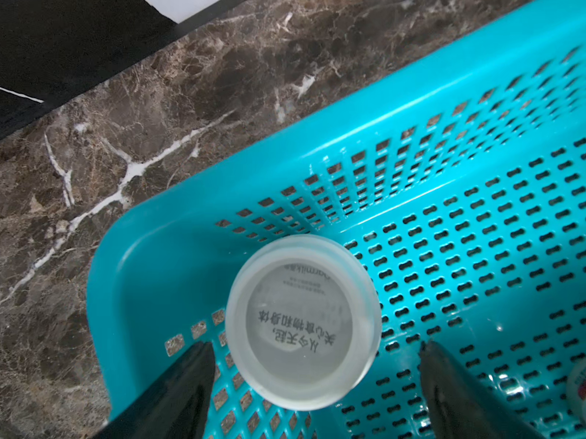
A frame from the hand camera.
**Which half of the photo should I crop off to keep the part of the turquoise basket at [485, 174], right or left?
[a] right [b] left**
[b] left

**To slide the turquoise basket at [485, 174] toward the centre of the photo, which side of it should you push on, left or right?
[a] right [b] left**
[a] right

